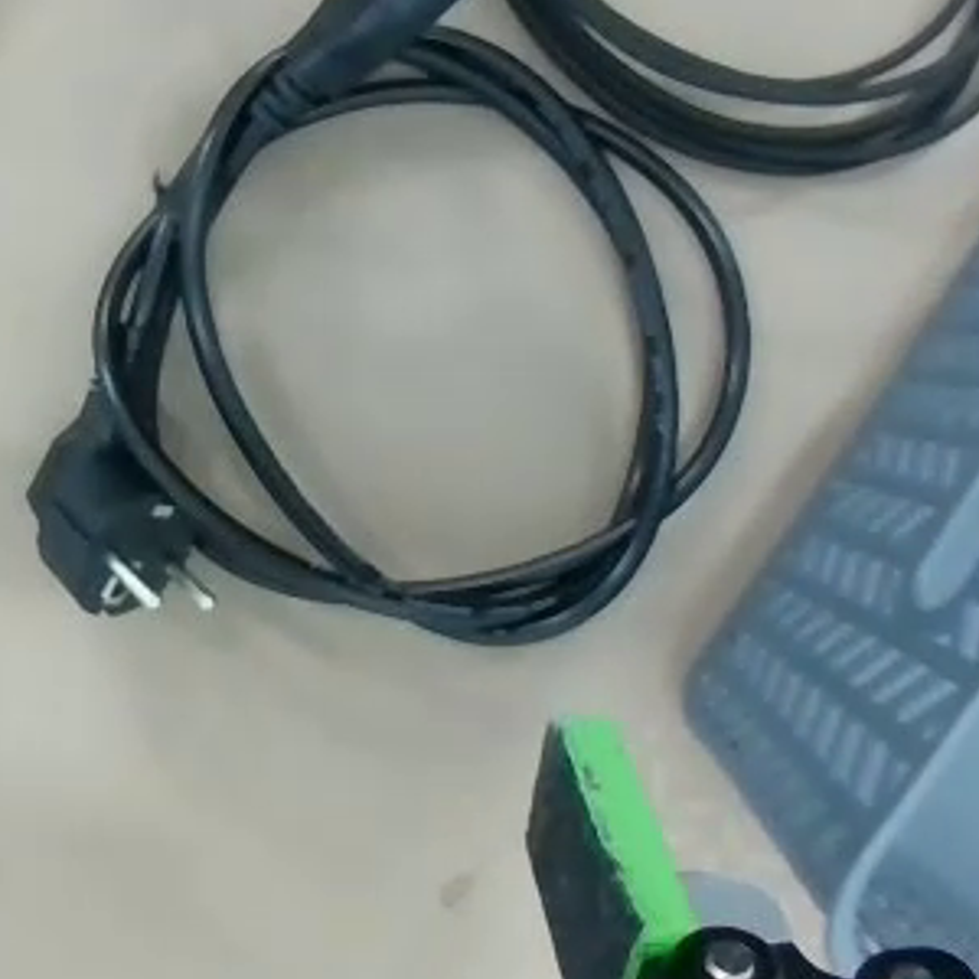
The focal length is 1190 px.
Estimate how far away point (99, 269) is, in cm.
29.9
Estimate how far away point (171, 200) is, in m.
0.286
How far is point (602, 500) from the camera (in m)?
0.309
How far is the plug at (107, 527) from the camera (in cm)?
28.4
